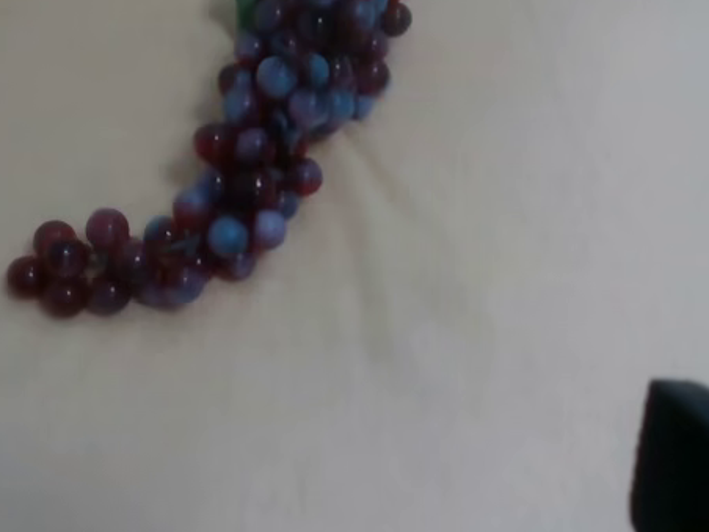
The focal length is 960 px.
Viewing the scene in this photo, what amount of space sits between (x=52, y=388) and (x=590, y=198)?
257mm

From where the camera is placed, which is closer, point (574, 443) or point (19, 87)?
point (574, 443)

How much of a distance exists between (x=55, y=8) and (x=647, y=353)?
0.353 meters

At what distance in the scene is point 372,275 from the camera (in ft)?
1.413

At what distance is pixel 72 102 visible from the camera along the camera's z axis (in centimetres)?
48.3

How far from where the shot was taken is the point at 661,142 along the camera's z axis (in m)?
0.477

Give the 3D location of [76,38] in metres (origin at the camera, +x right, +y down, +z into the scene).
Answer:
(-0.148, -0.121, 0.508)

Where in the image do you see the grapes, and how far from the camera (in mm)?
(247,173), 419 mm

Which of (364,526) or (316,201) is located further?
(316,201)

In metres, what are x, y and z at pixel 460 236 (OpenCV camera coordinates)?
(0.049, -0.014, 0.444)

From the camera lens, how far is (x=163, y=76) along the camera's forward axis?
49.4cm

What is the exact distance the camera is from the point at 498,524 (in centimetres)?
37.2

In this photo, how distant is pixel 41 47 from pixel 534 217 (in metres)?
0.271

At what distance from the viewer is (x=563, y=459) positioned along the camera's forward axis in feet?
1.269

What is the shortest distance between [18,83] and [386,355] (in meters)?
0.242

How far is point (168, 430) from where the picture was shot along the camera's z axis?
38.8cm

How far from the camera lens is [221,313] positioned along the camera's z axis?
0.419 meters
